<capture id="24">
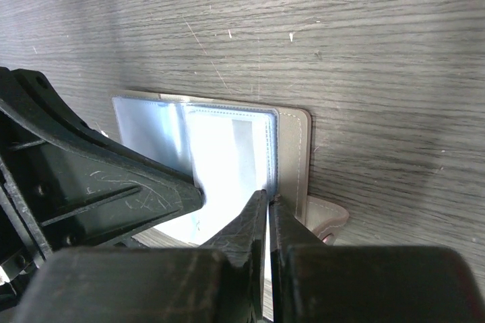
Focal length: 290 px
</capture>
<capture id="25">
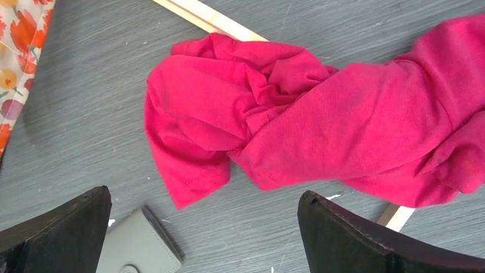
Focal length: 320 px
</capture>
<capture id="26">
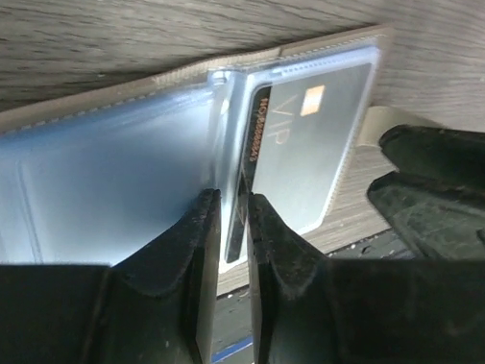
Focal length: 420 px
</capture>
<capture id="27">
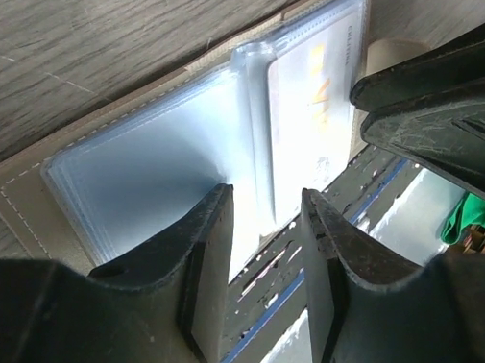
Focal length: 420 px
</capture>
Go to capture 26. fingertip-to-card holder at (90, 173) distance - 6 cm.
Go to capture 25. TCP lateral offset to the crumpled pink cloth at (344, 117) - Right: 11 cm.
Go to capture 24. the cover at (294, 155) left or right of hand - Right.
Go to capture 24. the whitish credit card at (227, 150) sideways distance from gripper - Left: 2 cm.
